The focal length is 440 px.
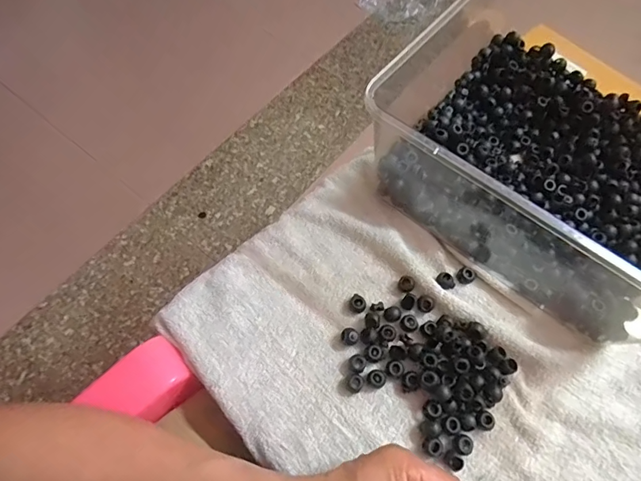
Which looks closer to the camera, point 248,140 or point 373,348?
point 373,348

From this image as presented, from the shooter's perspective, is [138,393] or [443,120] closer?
[138,393]

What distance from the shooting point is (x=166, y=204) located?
3.299 ft

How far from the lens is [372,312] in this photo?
1.288ft

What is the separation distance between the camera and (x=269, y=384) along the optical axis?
371mm

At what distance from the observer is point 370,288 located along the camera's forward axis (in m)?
0.411

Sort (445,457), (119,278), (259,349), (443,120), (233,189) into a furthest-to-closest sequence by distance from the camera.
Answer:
1. (233,189)
2. (119,278)
3. (443,120)
4. (259,349)
5. (445,457)

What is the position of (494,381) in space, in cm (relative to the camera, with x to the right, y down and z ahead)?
(14.7, 11.9, 36.9)

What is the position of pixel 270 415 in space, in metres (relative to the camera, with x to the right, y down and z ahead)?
(-0.041, 0.144, 0.360)

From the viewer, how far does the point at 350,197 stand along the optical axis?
1.478 ft

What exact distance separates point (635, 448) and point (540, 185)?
242mm

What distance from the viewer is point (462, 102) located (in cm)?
48.3

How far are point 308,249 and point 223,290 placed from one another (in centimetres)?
8.9

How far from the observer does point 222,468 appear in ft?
0.965

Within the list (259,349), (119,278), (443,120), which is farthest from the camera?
(119,278)

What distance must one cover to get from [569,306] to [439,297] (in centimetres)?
11.3

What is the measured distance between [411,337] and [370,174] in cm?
17.0

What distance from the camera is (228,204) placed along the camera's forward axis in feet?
3.334

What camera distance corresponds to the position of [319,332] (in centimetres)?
39.2

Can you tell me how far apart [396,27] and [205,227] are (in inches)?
33.88

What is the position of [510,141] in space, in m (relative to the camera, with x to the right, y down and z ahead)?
(0.210, -0.110, 0.483)

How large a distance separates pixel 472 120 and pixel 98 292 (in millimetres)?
800

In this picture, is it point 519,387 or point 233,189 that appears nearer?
point 519,387
